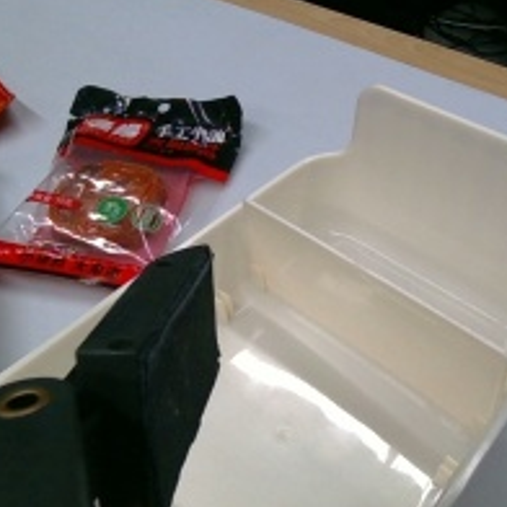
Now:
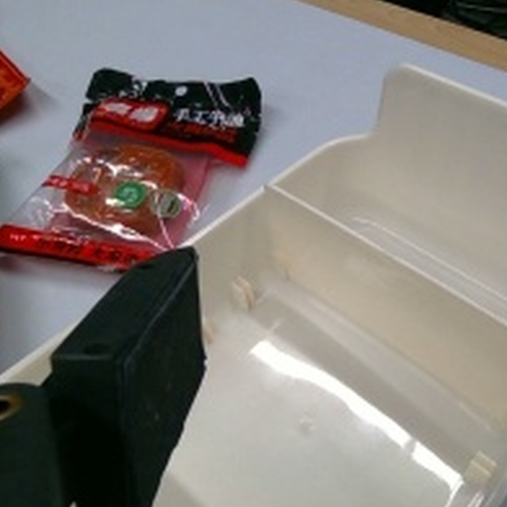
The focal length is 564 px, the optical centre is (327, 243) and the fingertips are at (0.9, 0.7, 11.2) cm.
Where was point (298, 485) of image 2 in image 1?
[275, 490]
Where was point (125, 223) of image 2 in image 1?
[107, 237]
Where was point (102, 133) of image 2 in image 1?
[85, 148]
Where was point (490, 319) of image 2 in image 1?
[456, 328]
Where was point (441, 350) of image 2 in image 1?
[411, 358]
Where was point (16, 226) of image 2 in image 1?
[0, 240]
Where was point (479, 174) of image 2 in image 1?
[447, 190]
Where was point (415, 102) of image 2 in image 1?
[387, 121]
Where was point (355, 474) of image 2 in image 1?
[330, 479]
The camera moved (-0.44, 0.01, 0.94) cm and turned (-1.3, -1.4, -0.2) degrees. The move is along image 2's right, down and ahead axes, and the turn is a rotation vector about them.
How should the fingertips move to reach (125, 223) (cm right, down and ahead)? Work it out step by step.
In image 1: (107, 237)
Lens distortion: small
Corrected for the turn = (107, 237) rotated by (1.3, 1.4, 0.2) degrees = (123, 224)
Disparity in x = 123 - 125 = -2 px, too small to triangulate
Depth by eye ≈ 28.2 cm
Right of the camera = (x - centre x) × depth / focal length = (125 - 327) × 28.2 / 564 = -10.1 cm
Down from the camera = (y - centre y) × depth / focal length = (223 - 243) × 28.2 / 564 = -1.0 cm
From the fingertips = (right, down, depth) - fingertips = (-10.1, -1.0, 28.2) - (0.9, 0.7, 11.2) = (-11.0, -1.7, 17.0) cm
Would closing now pinch that exact spot? no
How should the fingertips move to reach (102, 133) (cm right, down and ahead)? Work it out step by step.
In image 1: (85, 148)
Lens distortion: small
Corrected for the turn = (85, 148) rotated by (1.3, 1.4, 0.2) degrees = (101, 135)
Disparity in y = 135 - 133 = 2 px, too small to triangulate
Depth by eye ≈ 32.6 cm
Right of the camera = (x - centre x) × depth / focal length = (102 - 327) × 32.6 / 564 = -13.0 cm
Down from the camera = (y - centre y) × depth / focal length = (133 - 243) × 32.6 / 564 = -6.4 cm
From the fingertips = (right, down, depth) - fingertips = (-13.0, -6.4, 32.6) - (0.9, 0.7, 11.2) = (-13.9, -7.1, 21.4) cm
Would closing now pinch that exact spot? no
